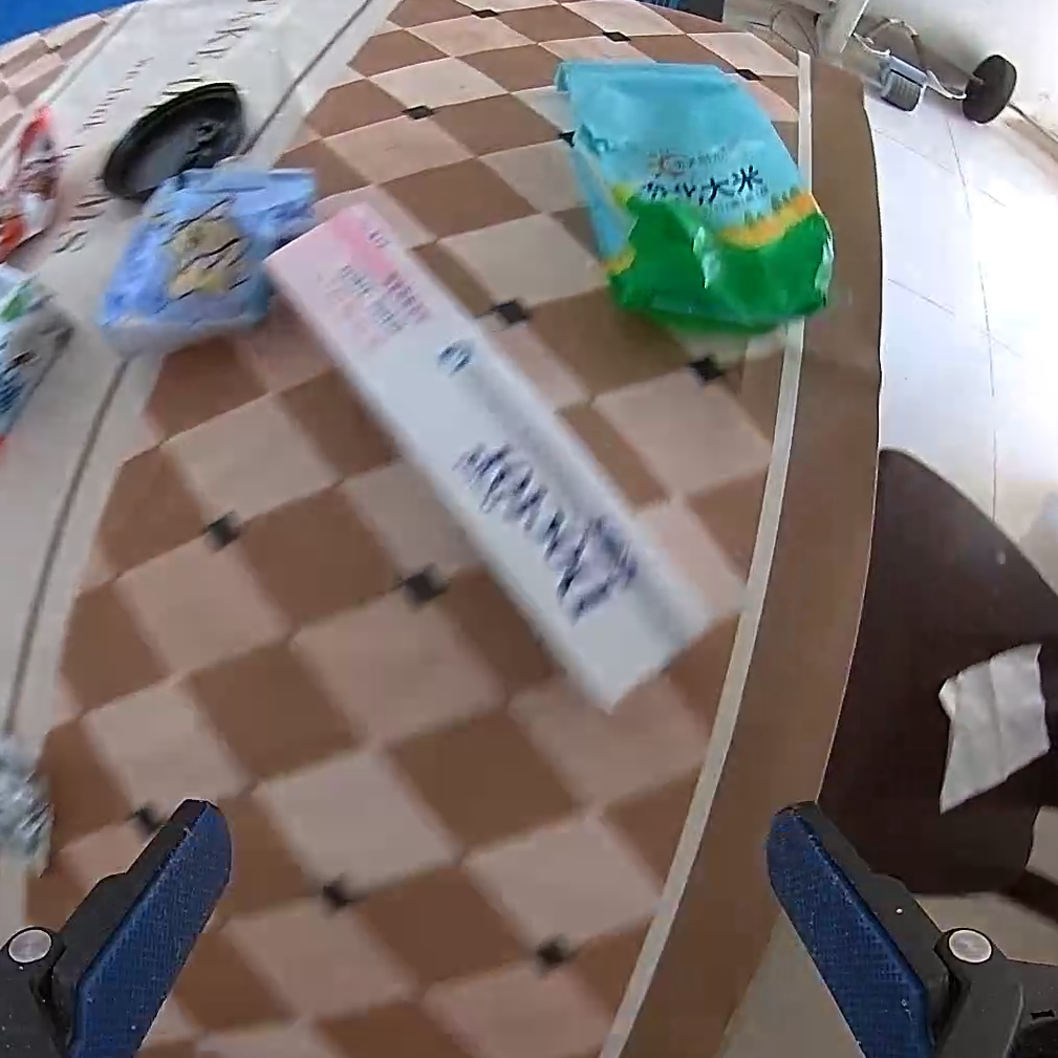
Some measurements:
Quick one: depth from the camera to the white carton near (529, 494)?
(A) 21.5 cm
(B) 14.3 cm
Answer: (A) 21.5 cm
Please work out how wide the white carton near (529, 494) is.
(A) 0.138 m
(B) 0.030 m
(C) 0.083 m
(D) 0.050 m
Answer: (D) 0.050 m
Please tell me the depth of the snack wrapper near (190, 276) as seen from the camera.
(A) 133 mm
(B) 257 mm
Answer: (B) 257 mm
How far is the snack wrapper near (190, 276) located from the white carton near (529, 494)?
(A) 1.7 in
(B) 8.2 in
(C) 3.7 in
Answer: (B) 8.2 in
